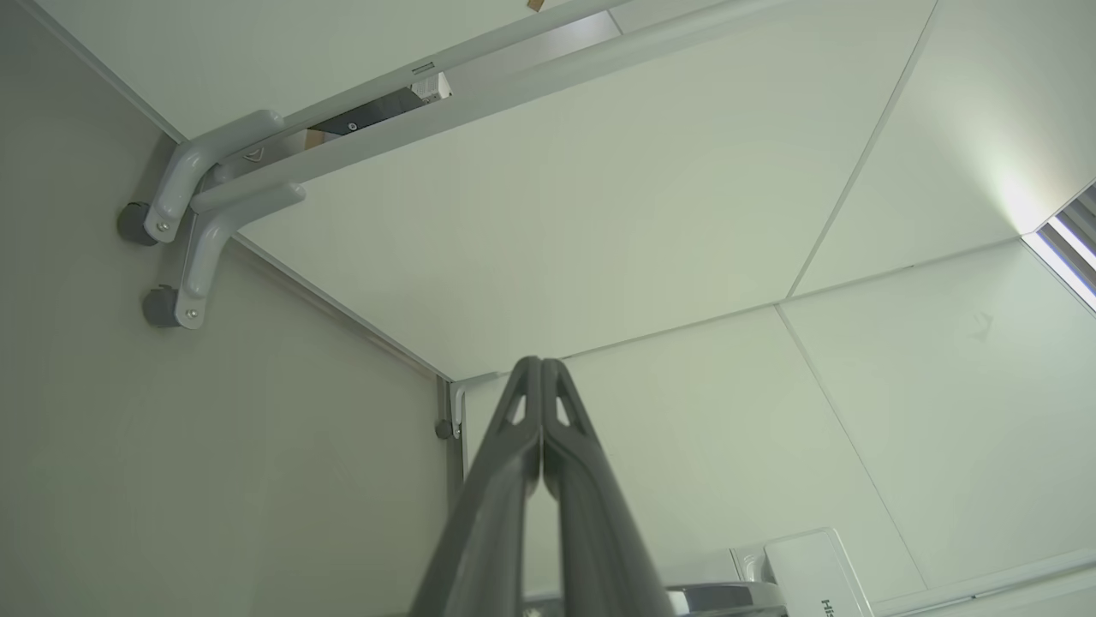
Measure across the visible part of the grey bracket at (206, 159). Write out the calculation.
Actual size ~ 20.6 cm
Endpoints: (143, 225), (254, 111)
Size in the image = sqrt((254 - 143)**2 + (225 - 111)**2) = 159 px
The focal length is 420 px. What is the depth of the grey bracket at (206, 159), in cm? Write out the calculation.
Distance = focal length * actual size / size in the image = 420 * 20.6 / 159 = 54.4 cm
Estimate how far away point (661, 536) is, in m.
0.902
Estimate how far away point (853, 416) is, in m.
0.932
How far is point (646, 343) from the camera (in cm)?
111.9
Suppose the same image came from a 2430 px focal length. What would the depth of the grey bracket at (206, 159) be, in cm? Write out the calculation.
Distance = focal length * actual size / size in the image = 2430 * 20.6 / 159 = 314.8 cm
